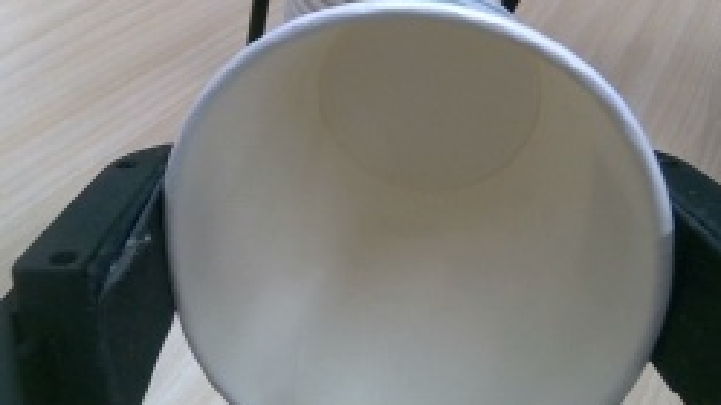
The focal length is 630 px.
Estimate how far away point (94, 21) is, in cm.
31.6
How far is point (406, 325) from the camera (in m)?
0.101
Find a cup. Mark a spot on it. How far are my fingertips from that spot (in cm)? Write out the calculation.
Where the fingertips would meet: at (384, 186), depth ~ 11.4 cm
Cup: at (418, 209), depth ~ 12.6 cm
Forward = object depth - fingertip depth = 12.6 - 11.4 = 1.2 cm
Right of the fingertips ~ 0.8 cm
Down from the fingertips ~ 0.5 cm
Distance = sqrt(forward**2 + right**2 + down**2) = sqrt(1.2**2 + 0.8**2 + 0.5**2) = 1.5 cm
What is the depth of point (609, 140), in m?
0.083
